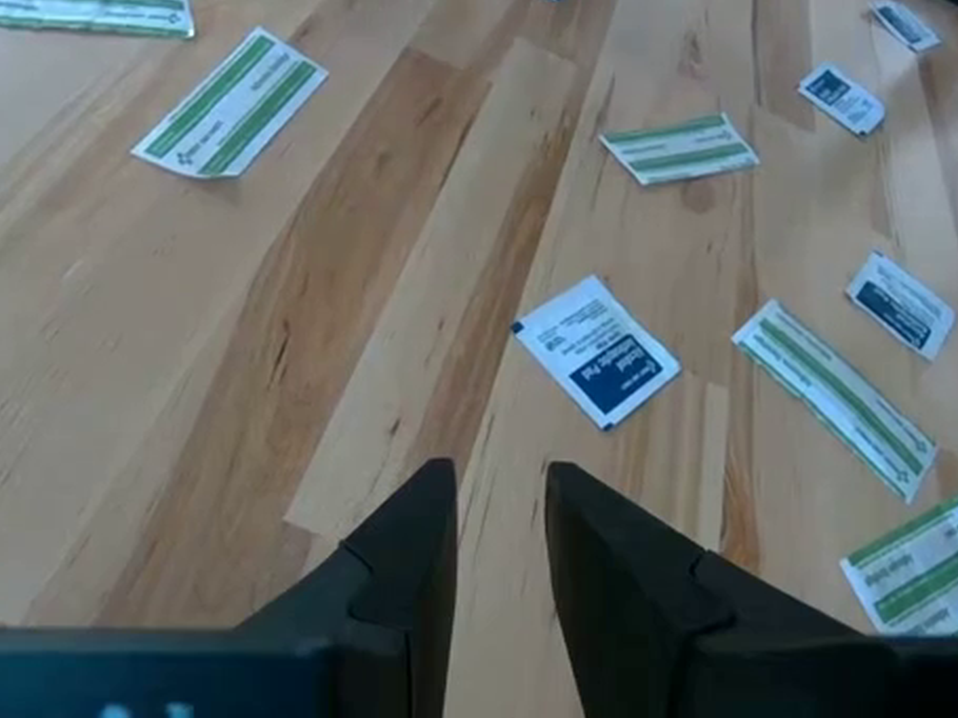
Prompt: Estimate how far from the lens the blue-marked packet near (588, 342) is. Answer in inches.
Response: About 9.9 in.

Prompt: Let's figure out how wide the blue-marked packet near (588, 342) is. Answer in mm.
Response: Around 51 mm, I'd say.

